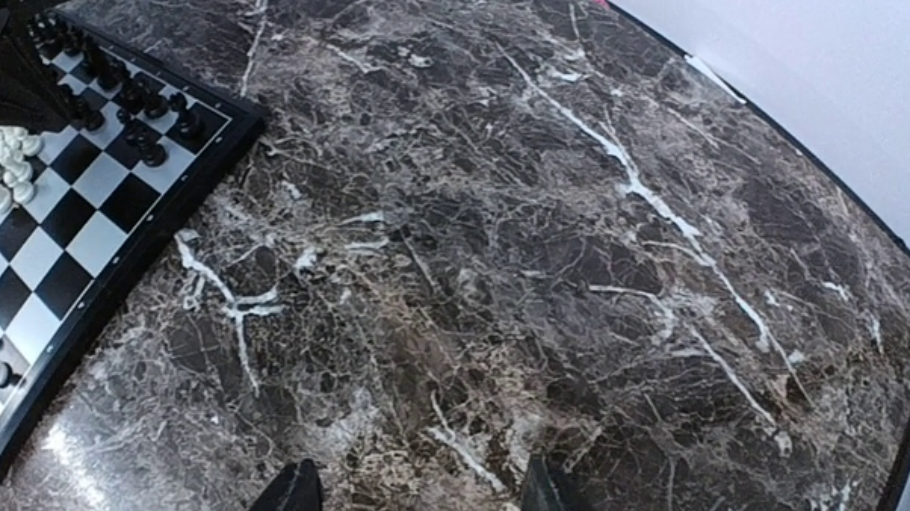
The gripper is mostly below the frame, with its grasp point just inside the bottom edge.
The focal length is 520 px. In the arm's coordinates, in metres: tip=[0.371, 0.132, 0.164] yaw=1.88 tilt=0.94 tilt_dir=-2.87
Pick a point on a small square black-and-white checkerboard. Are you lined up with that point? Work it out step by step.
Small square black-and-white checkerboard: at (43, 272)
Spot straight below the gripper: (404, 482)
Error right in the picture ~ -0.218 m
Error up in the picture ~ 0.095 m
Picture right, in the arm's axes = (cos(yaw), sin(yaw)) = (cos(1.88), sin(1.88)) = (-0.304, 0.953)
Picture up, in the arm's axes = (-sin(yaw), cos(yaw)) = (-0.953, -0.304)
Move = error right * picture right + error up * picture up = -0.218 * (-0.304, 0.953) + 0.095 * (-0.953, -0.304) = (-0.024, -0.237) m
Target = tip + move = (0.371, 0.132) + (-0.024, -0.237) = (0.347, -0.105) m
Distance to move = sqrt((-0.024)**2 + (-0.237)**2) = 0.238 m
Lined up (within 0.02 m)? 0.238 >= 0.02, so no
